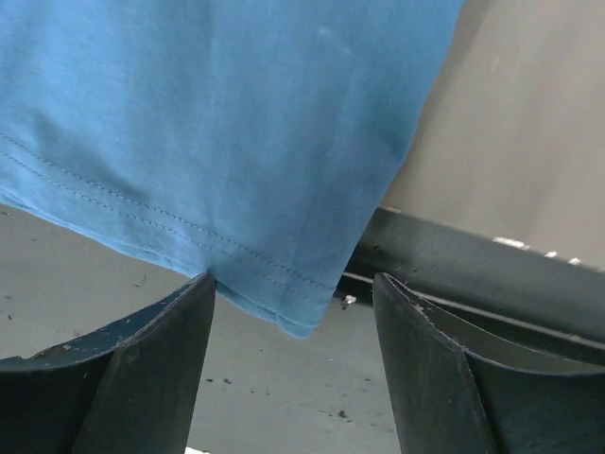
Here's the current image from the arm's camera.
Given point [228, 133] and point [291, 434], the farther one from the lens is point [291, 434].
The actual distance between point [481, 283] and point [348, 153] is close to 8.0 centimeters.
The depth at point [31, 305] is 18.1 centimeters.
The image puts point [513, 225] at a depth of 13.4 centimeters.
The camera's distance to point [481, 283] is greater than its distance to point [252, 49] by 3.5 centimeters.
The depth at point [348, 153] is 12.3 centimeters.
